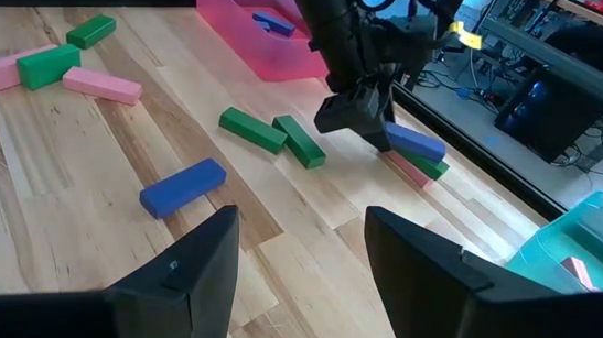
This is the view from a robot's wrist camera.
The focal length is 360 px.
Query: Which way should the wrist shift in the image, right or left, to go from hovering above the green block @ x=237, y=120 to hovering above the pink block @ x=83, y=80?
1. right
2. left
Result: 2
Query: Does nudging the green block @ x=237, y=120 on its right side, as the camera sees it, move it farther or closer, relative to the pink block @ x=83, y=80?
1. closer
2. farther
Result: 1
Query: After a quarter turn clockwise of the image, which of the pink block @ x=83, y=80 or the blue block @ x=165, y=196 lies closer to the right edge?
1. the blue block
2. the pink block
Result: 2
Query: To get the blue block @ x=165, y=196 out of the picture by the shortest sideways route, do I slide it right or left?
1. right
2. left
Result: 2
